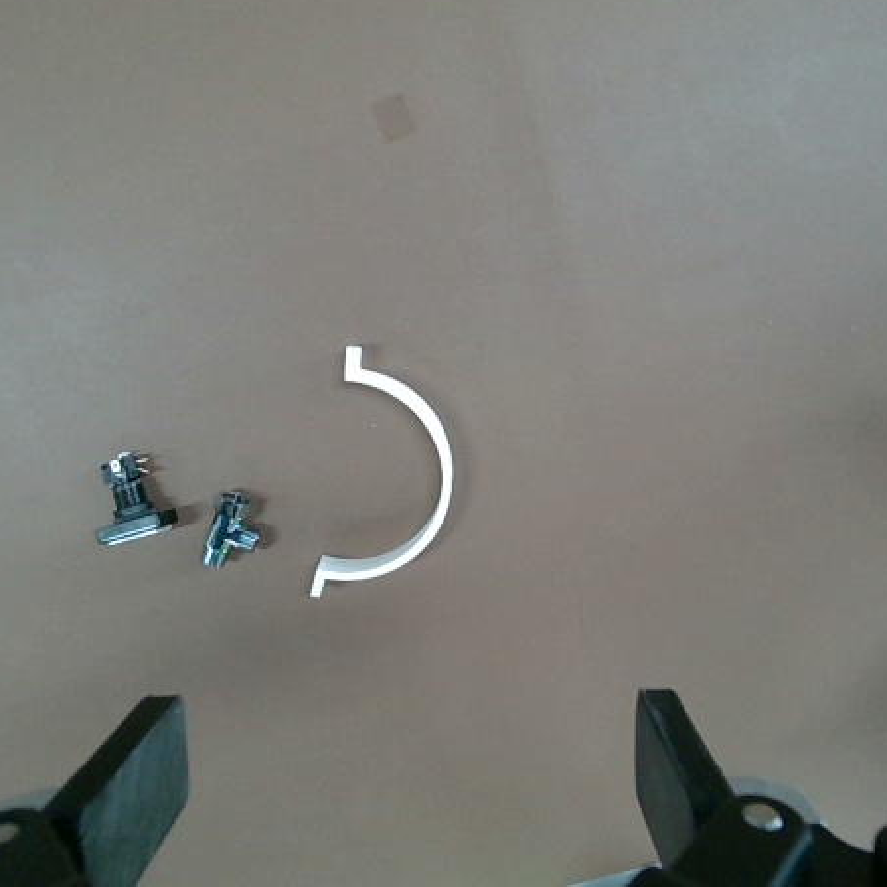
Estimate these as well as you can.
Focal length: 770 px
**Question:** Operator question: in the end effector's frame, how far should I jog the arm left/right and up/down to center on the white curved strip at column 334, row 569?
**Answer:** 90 millimetres to the left, 92 millimetres down

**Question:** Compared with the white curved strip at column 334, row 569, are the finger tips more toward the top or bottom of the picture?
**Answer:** bottom

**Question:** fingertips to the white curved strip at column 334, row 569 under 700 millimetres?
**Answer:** yes

